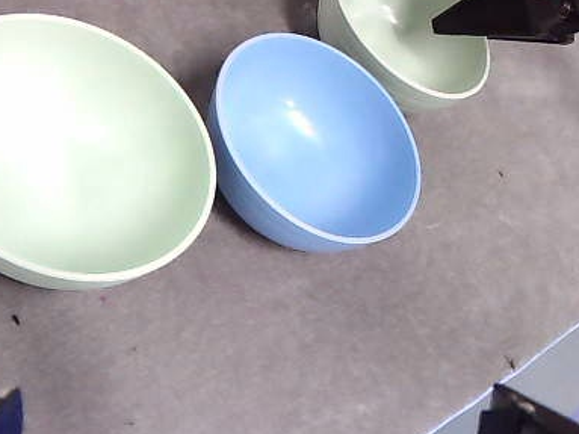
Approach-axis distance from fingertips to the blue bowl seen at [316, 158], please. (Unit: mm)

323 mm.

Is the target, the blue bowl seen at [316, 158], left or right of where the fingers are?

Right.

